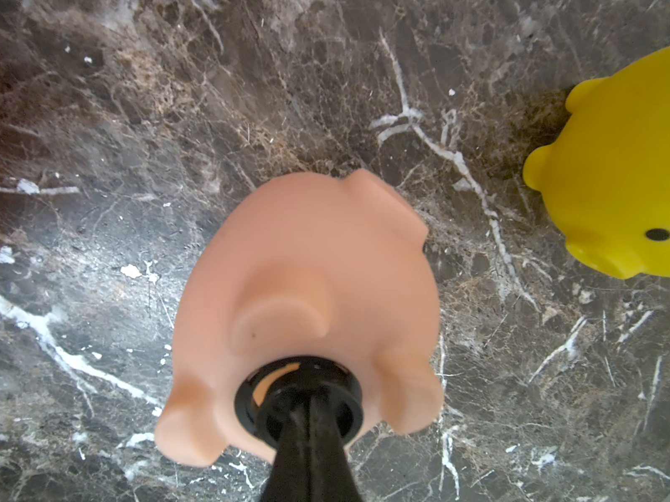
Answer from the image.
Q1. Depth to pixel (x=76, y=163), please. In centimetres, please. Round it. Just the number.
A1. 14

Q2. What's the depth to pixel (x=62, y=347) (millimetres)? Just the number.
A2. 157

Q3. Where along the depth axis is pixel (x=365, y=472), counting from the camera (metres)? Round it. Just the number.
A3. 0.24

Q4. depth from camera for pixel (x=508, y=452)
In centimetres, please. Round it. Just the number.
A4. 28

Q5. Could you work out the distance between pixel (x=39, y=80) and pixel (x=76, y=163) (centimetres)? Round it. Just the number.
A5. 4

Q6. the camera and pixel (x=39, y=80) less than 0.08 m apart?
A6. no

